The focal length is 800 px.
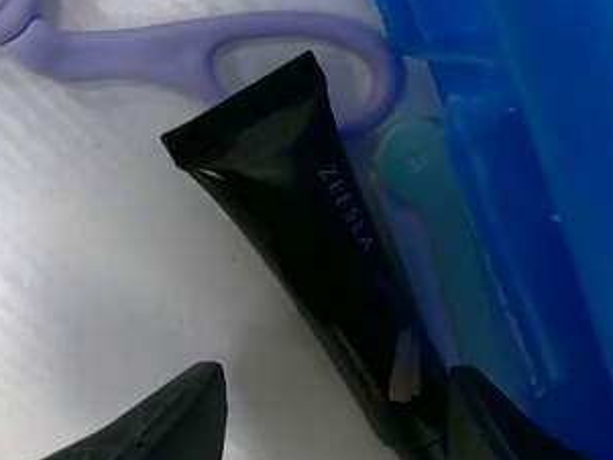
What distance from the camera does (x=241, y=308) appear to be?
157 millimetres

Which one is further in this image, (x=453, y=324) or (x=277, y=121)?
(x=453, y=324)

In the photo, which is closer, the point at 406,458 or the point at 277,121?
the point at 277,121

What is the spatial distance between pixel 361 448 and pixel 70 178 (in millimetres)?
80

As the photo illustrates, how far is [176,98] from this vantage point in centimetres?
14.8

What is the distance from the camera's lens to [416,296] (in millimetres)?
158

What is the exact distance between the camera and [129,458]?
9.7 cm

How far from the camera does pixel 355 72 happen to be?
0.150m

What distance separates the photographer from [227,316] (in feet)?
0.517

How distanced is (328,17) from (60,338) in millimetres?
79

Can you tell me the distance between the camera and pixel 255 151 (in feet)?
0.453

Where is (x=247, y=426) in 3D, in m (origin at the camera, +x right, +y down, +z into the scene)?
(-0.012, 0.040, 0.163)

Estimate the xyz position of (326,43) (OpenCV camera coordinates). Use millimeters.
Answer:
(4, -34, 148)

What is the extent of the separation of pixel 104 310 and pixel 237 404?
3.2cm

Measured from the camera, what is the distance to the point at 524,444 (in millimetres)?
99

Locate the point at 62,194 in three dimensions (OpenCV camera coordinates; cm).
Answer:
(-4.4, -0.6, 15.0)

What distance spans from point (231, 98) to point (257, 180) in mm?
15

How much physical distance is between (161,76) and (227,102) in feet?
0.046

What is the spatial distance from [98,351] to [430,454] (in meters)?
0.069

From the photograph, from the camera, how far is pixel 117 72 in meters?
0.145
